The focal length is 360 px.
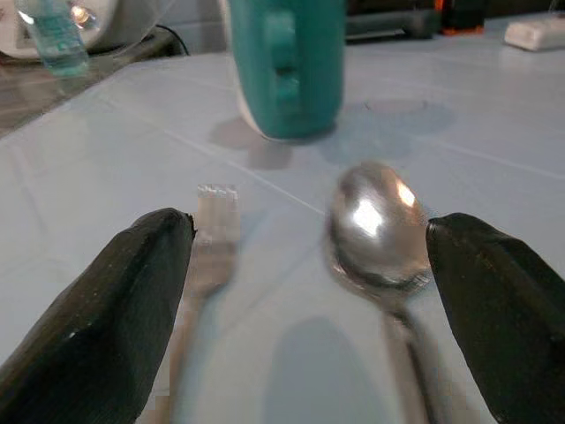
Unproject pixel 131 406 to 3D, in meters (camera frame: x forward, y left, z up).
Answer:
(0.067, 0.028, -0.038)

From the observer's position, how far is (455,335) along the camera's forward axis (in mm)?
87

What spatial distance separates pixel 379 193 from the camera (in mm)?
147

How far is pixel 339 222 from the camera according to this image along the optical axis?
145 mm

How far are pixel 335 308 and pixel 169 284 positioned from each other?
0.231 ft

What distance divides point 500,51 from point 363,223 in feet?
1.38

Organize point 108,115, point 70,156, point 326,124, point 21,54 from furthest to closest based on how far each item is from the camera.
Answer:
1. point 21,54
2. point 108,115
3. point 70,156
4. point 326,124

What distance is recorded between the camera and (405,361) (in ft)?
0.37

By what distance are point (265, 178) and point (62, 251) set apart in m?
0.12

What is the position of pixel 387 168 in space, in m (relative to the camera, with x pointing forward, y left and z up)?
(0.166, -0.049, 0.016)

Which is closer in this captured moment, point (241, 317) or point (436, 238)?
point (436, 238)

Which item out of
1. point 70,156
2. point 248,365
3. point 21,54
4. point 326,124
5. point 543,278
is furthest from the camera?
point 21,54

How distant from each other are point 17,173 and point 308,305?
0.27m

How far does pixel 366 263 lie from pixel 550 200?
0.11 m

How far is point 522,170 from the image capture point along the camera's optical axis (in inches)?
7.87

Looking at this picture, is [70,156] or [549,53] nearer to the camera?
[70,156]

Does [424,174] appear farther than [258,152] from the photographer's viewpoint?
No

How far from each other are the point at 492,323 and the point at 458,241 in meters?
0.02

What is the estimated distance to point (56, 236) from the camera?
194mm

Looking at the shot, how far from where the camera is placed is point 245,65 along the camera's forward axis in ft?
0.75

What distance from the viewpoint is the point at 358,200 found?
0.15 meters

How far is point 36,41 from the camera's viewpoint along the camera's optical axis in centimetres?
56.4

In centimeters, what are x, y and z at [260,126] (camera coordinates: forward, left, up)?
(25.3, 1.5, 5.4)
